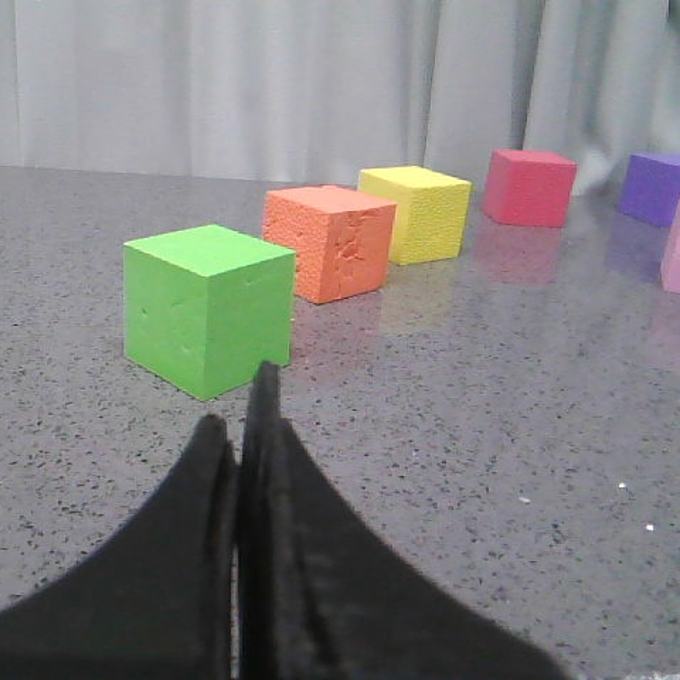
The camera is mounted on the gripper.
Find the true width of the green cube at (208, 289). Answer in a sentence.
Answer: To grasp the green cube at (208, 289), the gripper must open about 81 mm.
How long would a straight line from the green cube at (208, 289) to the red cube at (529, 183) be? Answer in a sentence.
Answer: As the crow flies, the green cube at (208, 289) to the red cube at (529, 183) is 444 mm.
camera to the green cube at (208, 289) distance pls
Answer in a sentence.
Answer: The distance between the lens and the green cube at (208, 289) is 297 mm.
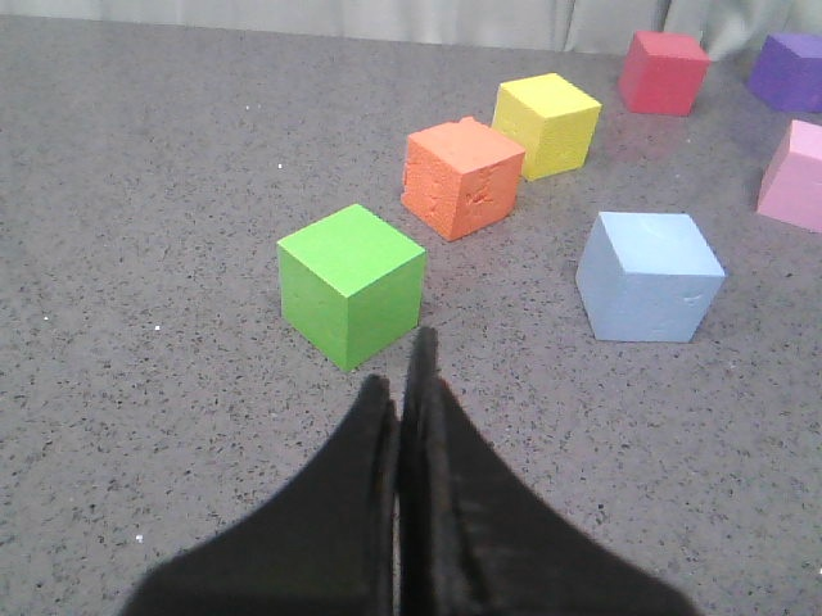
Find the true width of the red cube at (665, 63). Answer in a sentence.
Answer: To grasp the red cube at (665, 63), the gripper must open about 76 mm.
How long would a straight line from the green cube at (352, 272) to the red cube at (665, 63) be? Answer in a sentence.
Answer: As the crow flies, the green cube at (352, 272) to the red cube at (665, 63) is 426 mm.
camera to the red cube at (665, 63) distance pls
Answer in a sentence.
Answer: The distance between the lens and the red cube at (665, 63) is 595 mm.
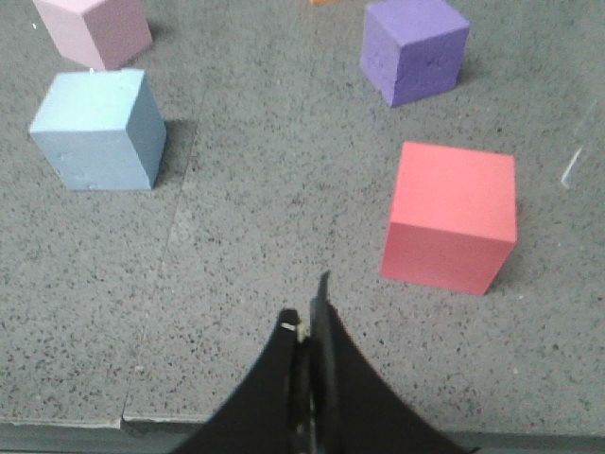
camera to the red cube at (452, 219) distance pls
Answer in a sentence.
Answer: The distance between the lens and the red cube at (452, 219) is 237 mm.
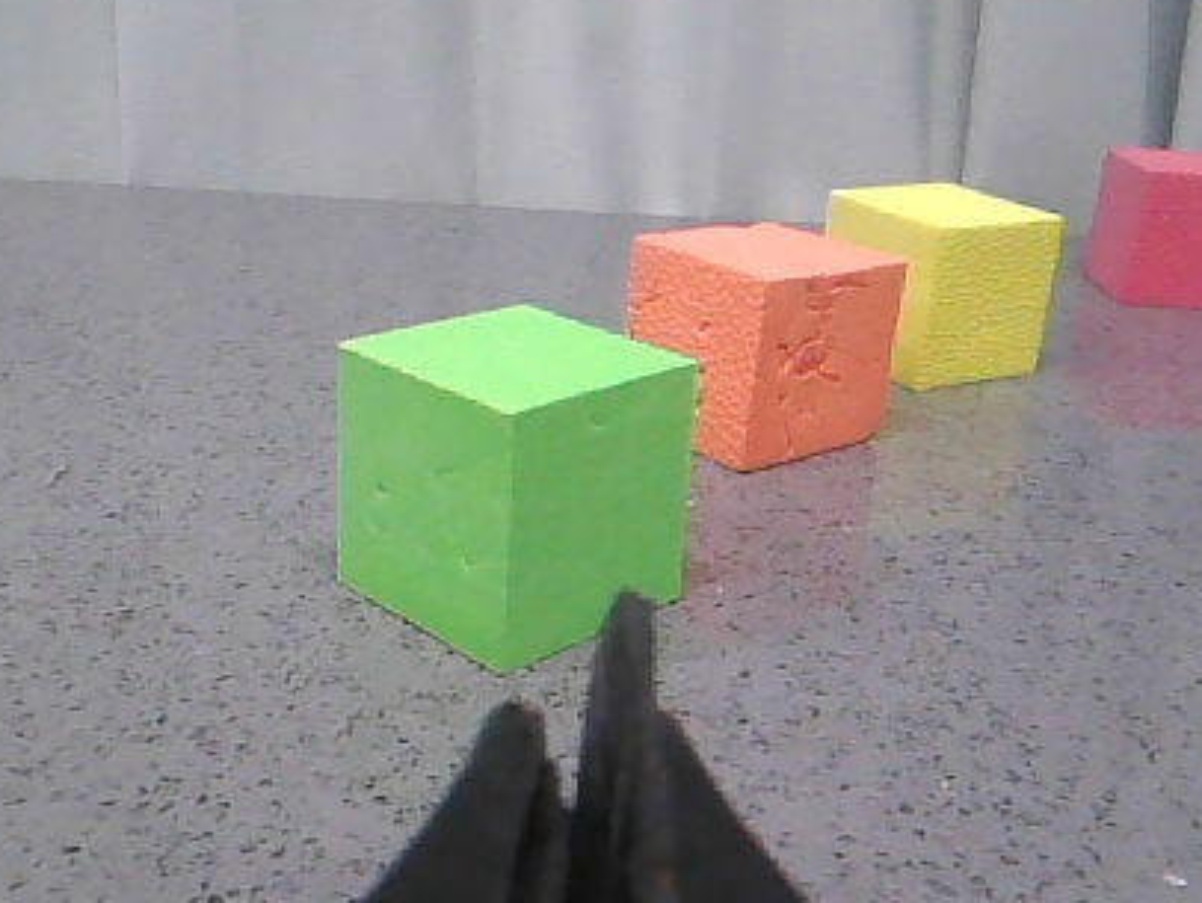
camera to the green cube at (519, 436) distance pls
Answer in a sentence.
Answer: The distance between the lens and the green cube at (519, 436) is 298 mm.
